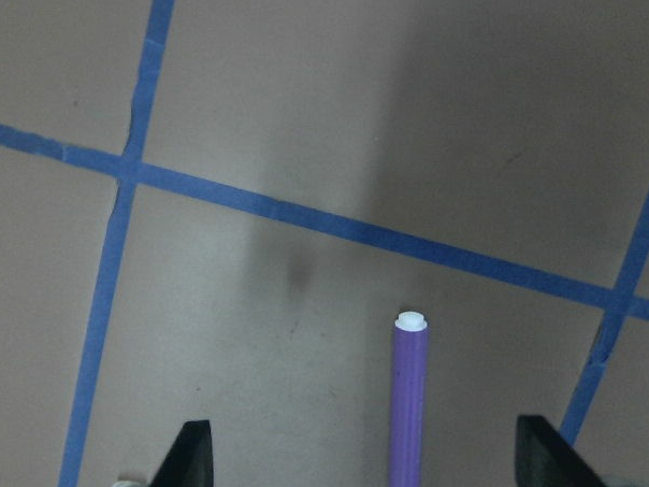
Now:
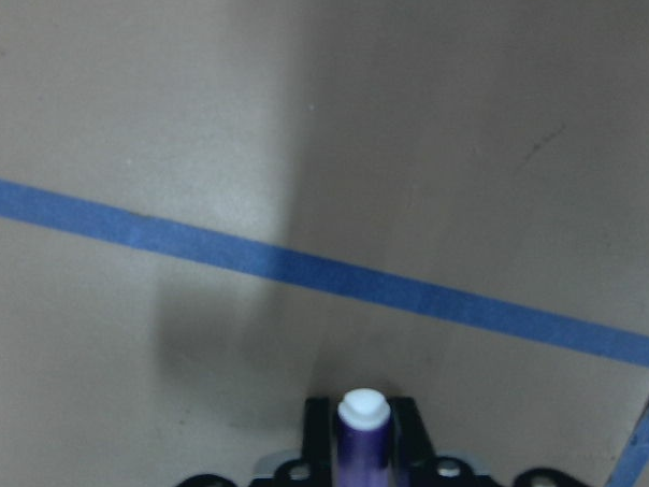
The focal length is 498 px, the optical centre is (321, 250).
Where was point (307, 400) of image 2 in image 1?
[370, 319]
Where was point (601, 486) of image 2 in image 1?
[570, 393]
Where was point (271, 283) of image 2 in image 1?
[350, 242]
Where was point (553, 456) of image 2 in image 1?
[534, 368]
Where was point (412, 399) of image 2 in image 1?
[436, 320]
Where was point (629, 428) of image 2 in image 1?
[585, 350]
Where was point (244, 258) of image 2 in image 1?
[335, 227]
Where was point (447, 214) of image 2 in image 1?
[456, 202]
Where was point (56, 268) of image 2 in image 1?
[228, 230]
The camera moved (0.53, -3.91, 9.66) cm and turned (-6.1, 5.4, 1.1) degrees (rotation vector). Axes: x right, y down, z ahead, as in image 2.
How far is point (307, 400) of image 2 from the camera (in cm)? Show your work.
Match in image 1: (370, 319)
Lens distortion: small
Corrected for the turn = (370, 319) rotated by (6.1, -5.4, -1.1) degrees = (323, 265)
Shift in y = 265 − 400 = -135 px
Pixels from centre = 265 − 250 = 15 px
Depth = (focal length × move down − pixels from centre × move ahead) ÷ shift = (498 × (-3.91) − 15 × 9.66) ÷ (-135) = (-1947.18 − 144.9) ÷ (-135) = -2092.08 ÷ (-135) = 15.5 cm
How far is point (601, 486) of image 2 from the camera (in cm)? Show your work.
Match in image 1: (570, 393)
Lens distortion: small
Corrected for the turn = (570, 393) rotated by (6.1, -5.4, -1.1) degrees = (511, 328)
Shift in y = 328 − 486 = -158 px
Pixels from centre = 328 − 250 = 78 px
Depth = (focal length × move down − pixels from centre × move ahead) ÷ shift = (498 × (-3.91) − 78 × 9.66) ÷ (-158) = (-1947.18 − 753.48) ÷ (-158) = -2700.66 ÷ (-158) = 17.1 cm
